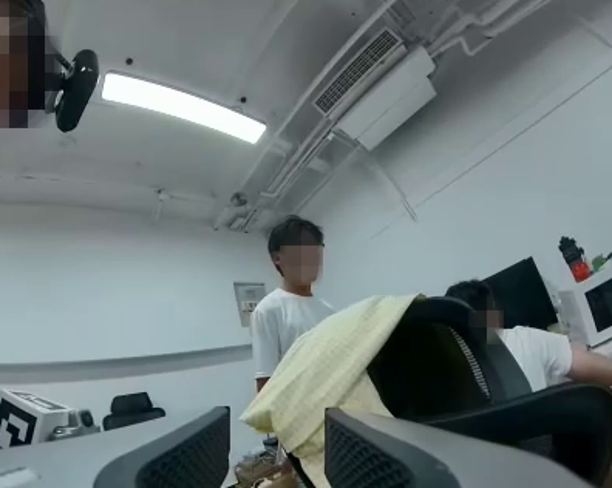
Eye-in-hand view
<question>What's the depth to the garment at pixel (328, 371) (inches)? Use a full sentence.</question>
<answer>Along the camera's viewing axis, the garment at pixel (328, 371) is 7.6 inches out.</answer>
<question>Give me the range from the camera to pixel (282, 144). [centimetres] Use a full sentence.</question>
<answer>The z-distance from the camera to pixel (282, 144) is 250.0 centimetres.</answer>
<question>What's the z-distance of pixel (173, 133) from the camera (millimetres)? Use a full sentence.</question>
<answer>Seen from the camera, pixel (173, 133) lies at a depth of 2108 millimetres.</answer>
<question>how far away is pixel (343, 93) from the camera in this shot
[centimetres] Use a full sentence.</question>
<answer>From the viewpoint of this photo, pixel (343, 93) is 191.3 centimetres away.</answer>
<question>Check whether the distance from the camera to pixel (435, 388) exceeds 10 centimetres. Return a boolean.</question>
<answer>true</answer>
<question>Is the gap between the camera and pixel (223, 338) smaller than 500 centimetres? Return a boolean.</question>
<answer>true</answer>
